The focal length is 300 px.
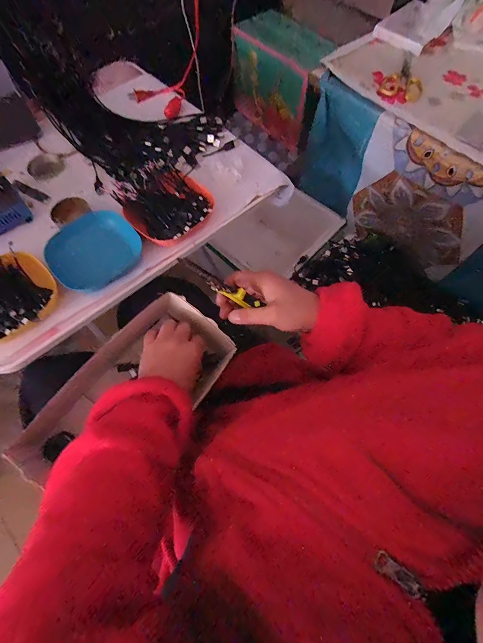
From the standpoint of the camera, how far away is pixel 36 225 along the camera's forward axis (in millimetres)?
537

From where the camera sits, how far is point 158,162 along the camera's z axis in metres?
0.574

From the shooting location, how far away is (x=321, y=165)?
83.2 centimetres

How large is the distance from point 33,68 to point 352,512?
0.993m

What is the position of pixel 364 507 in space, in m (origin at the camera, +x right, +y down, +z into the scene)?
(0.129, 0.196, 0.320)

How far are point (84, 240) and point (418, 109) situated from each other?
68.8 centimetres

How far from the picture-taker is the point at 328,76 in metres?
0.669

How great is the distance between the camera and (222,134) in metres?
0.619

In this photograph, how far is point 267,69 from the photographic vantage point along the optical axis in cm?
88.8

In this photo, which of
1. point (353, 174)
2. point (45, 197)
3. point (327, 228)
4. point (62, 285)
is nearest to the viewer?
point (62, 285)

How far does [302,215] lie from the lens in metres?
0.955

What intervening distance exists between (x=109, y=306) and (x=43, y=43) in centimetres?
63.7

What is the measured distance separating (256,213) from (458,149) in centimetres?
55.8

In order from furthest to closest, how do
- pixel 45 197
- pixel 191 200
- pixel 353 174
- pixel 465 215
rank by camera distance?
1. pixel 353 174
2. pixel 465 215
3. pixel 45 197
4. pixel 191 200

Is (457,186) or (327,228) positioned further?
(327,228)

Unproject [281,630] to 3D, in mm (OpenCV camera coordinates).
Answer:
(33, 257, 252)

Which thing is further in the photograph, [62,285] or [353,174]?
[353,174]

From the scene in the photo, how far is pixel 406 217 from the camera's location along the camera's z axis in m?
0.735

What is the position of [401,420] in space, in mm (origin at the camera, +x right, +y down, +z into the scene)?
(182, 112, 345)

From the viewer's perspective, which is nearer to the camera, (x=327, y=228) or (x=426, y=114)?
(x=426, y=114)

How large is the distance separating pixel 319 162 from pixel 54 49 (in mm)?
668

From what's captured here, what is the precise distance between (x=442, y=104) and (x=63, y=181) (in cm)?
76.3

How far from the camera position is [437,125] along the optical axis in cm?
60.7
